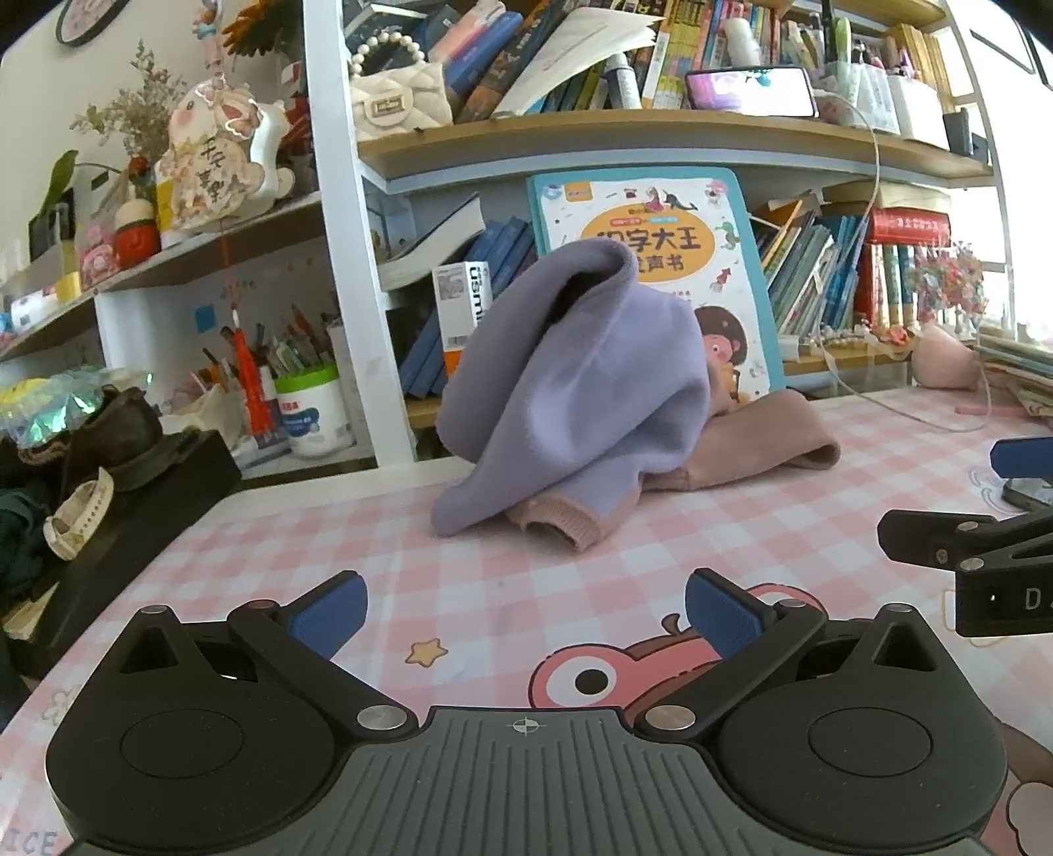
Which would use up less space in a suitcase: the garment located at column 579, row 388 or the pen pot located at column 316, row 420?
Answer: the pen pot
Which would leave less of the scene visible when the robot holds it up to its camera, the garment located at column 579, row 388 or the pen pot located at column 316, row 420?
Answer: the garment
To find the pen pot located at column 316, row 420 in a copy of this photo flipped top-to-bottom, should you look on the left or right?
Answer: left
